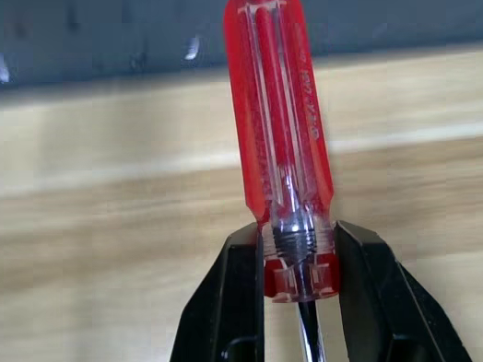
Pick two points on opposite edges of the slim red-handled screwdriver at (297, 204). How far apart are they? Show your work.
Real span ~ 2.3 cm
Edge pixels: (251, 210), (330, 200)
Span in the image = sqrt((330 - 251)**2 + (210 - 200)**2) = 80 px
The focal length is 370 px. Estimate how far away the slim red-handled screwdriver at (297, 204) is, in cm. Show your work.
Depth = focal length * real span / span in the image = 370 * 2.3 / 80 = 10.6 cm
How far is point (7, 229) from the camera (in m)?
0.17
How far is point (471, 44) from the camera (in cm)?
18.8
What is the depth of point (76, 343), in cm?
15.3
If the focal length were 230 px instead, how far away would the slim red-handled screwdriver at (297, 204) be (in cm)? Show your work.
Depth = focal length * real span / span in the image = 230 * 2.3 / 80 = 6.6 cm
